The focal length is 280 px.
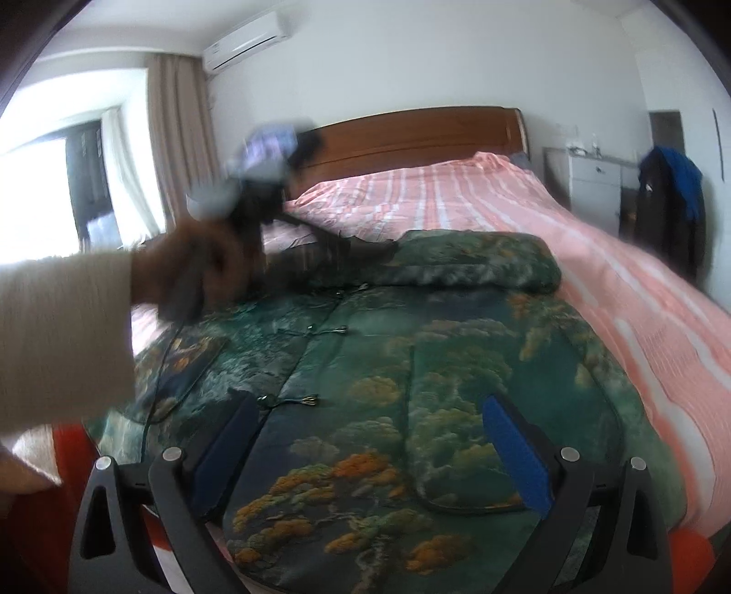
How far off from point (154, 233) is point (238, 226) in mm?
2711

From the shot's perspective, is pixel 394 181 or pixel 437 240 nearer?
pixel 437 240

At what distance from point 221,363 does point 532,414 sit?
0.29 m

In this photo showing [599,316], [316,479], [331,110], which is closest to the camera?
[316,479]

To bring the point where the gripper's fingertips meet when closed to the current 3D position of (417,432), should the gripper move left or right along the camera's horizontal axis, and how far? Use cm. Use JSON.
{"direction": "right", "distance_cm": 3.2}

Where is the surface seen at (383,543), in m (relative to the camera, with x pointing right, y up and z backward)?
(0.009, -0.119, -0.109)

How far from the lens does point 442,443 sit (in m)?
0.15

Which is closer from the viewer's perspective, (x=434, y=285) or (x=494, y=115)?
(x=434, y=285)

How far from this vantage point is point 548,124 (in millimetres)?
1442

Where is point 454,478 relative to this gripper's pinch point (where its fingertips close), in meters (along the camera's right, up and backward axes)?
(0.048, -0.055, -0.002)

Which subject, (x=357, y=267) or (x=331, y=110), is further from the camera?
(x=331, y=110)

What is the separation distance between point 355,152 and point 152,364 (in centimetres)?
197.5

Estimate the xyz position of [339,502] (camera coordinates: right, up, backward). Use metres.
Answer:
(-0.016, -0.109, -0.135)

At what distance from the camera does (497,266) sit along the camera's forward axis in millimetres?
312

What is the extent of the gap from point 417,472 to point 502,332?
14.6 cm

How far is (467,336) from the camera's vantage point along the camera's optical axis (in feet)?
0.77

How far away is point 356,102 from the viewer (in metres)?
1.74

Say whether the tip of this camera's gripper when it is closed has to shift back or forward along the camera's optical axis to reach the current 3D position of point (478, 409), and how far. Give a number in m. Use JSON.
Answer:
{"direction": "forward", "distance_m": 0.040}

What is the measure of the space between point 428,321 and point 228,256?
194 mm

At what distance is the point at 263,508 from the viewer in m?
0.13

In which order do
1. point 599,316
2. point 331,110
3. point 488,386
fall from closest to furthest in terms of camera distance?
point 488,386
point 599,316
point 331,110

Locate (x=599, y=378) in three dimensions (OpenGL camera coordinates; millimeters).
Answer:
(170, -47, -148)

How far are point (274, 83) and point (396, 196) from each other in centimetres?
173.6

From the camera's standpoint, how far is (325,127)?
180.2 centimetres

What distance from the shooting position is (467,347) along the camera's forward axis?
22.0 cm

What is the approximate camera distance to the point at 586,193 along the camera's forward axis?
124.3 cm

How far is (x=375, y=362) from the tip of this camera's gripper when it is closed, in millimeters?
106
